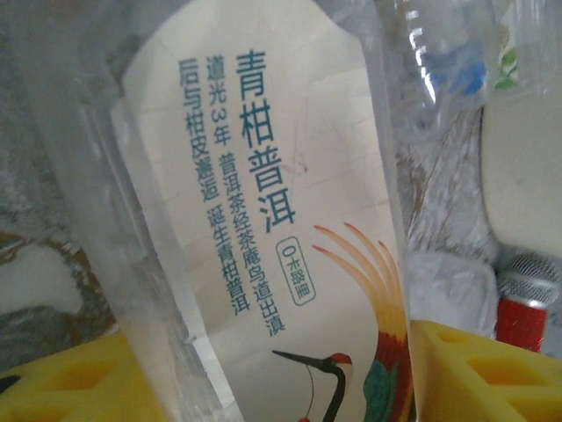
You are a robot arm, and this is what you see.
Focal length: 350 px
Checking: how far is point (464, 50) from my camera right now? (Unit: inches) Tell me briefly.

Seen from the camera, point (464, 50) lies at a depth of 7.0 inches.

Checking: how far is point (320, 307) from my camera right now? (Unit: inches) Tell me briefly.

Seen from the camera, point (320, 307) lies at a depth of 2.6 inches.

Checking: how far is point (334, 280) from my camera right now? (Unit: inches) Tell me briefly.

Seen from the camera, point (334, 280) lies at a depth of 2.6 inches.

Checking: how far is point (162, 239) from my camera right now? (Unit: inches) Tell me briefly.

Seen from the camera, point (162, 239) lies at a depth of 2.2 inches.

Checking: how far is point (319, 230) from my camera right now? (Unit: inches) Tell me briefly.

Seen from the camera, point (319, 230) lies at a depth of 2.5 inches.

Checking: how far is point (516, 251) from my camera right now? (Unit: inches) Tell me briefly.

Seen from the camera, point (516, 251) lies at a depth of 12.9 inches.

